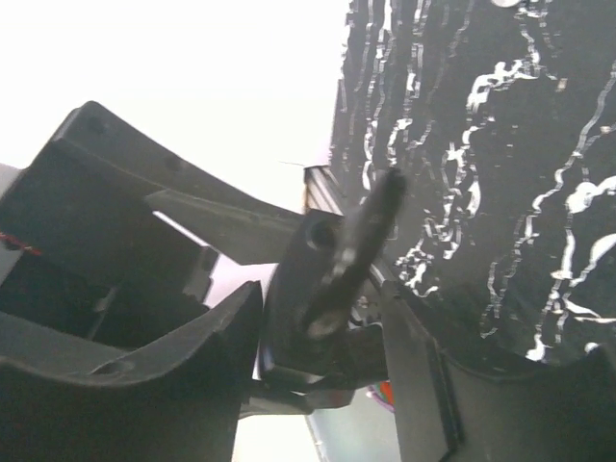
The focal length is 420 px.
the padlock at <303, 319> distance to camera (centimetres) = 14.0
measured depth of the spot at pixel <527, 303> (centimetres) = 27.0
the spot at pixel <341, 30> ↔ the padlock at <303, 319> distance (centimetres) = 44.0
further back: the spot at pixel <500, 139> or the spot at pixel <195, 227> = spot at pixel <500, 139>
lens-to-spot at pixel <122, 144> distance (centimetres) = 16.9
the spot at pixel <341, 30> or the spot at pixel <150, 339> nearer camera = spot at pixel <150, 339>
